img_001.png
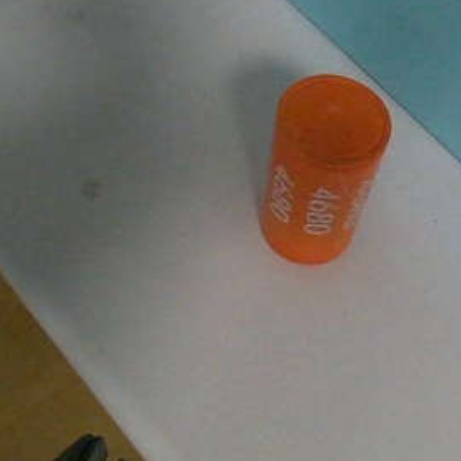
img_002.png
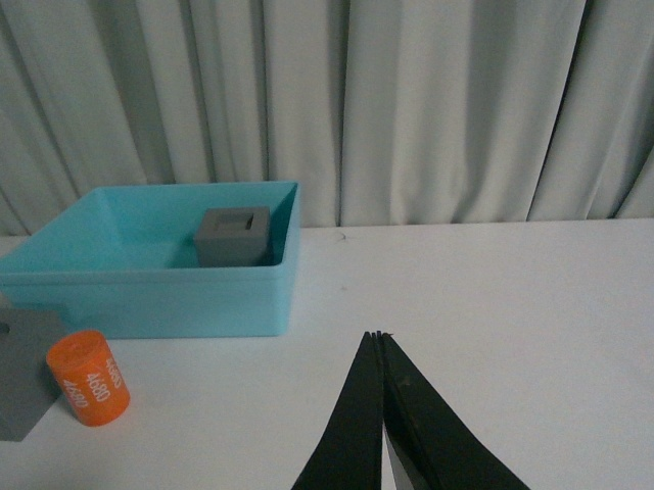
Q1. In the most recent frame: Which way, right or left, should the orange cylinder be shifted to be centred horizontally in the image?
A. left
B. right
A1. B

